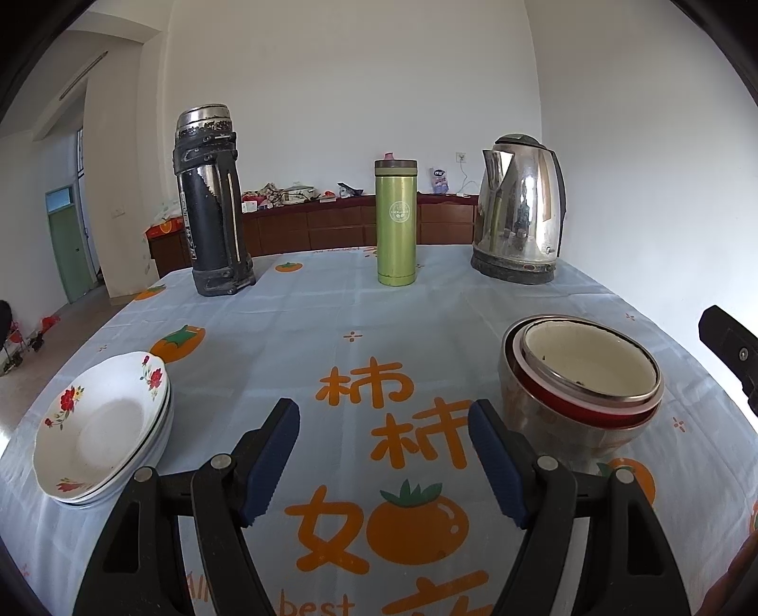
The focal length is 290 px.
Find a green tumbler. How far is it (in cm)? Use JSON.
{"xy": [396, 176], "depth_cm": 35.8}
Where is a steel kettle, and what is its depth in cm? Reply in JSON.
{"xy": [522, 193], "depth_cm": 39.0}
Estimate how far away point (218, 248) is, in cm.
40.7
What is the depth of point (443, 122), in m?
1.953
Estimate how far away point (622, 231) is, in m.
1.291
